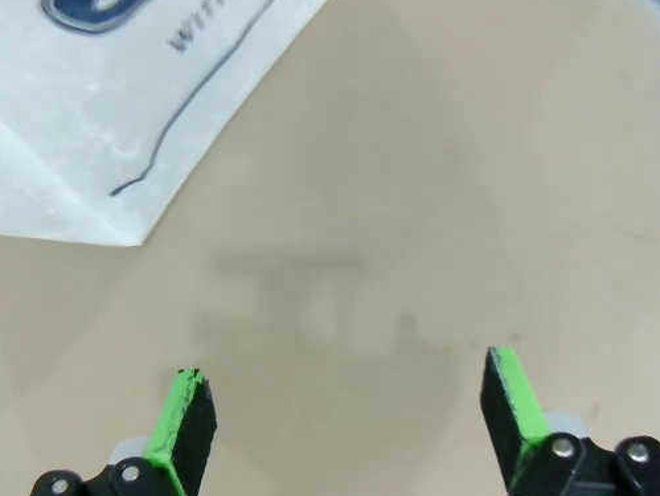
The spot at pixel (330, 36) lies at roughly 10.4 inches from the camera.
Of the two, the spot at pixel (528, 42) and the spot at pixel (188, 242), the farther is the spot at pixel (528, 42).
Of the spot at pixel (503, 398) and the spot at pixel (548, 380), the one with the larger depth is the spot at pixel (548, 380).
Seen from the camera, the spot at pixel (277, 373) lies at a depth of 9.5 inches.
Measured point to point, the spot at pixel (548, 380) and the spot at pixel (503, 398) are 6.8 inches apart.
